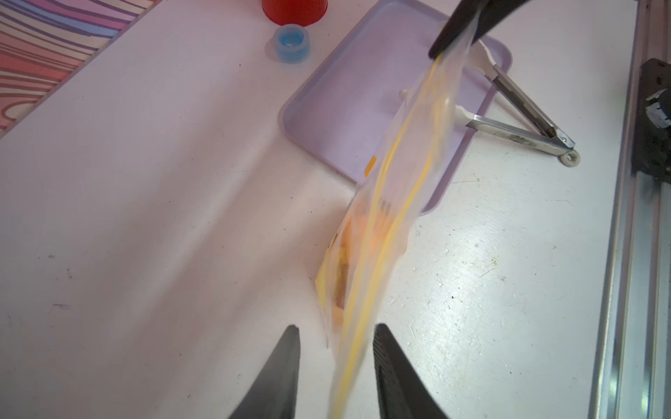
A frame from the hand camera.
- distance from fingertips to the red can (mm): 423
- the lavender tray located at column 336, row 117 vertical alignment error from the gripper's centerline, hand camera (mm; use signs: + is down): -45
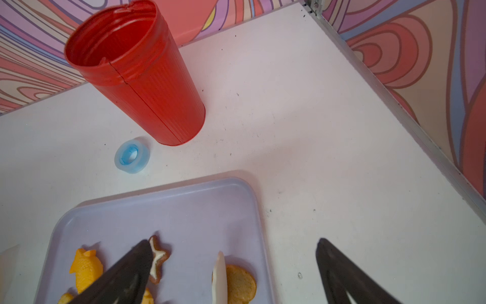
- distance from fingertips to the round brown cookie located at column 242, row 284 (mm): 136
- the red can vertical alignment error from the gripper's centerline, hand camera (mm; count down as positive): -87
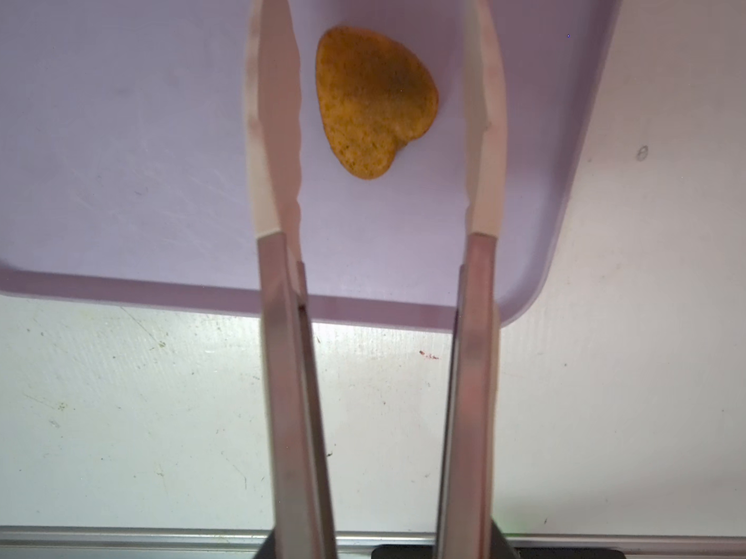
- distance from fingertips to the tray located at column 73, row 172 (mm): 211
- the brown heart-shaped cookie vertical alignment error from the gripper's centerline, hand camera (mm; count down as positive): -98
